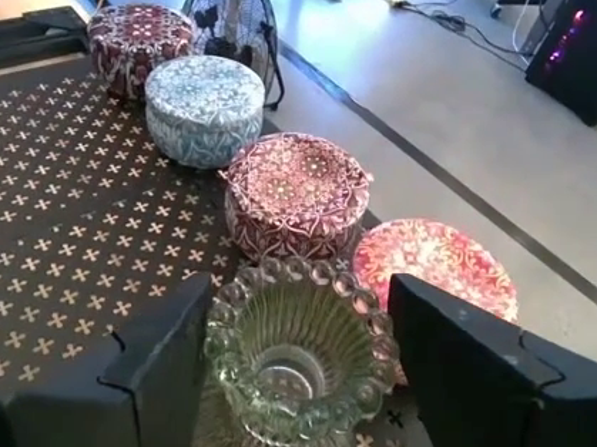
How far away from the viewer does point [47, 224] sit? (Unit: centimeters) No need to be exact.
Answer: 21
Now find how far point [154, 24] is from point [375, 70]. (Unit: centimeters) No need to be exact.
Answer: 219
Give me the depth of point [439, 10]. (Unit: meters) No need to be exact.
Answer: 2.89
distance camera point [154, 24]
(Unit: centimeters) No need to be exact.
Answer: 26
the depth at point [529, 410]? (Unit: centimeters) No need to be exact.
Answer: 6
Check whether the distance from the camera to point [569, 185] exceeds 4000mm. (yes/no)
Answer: no
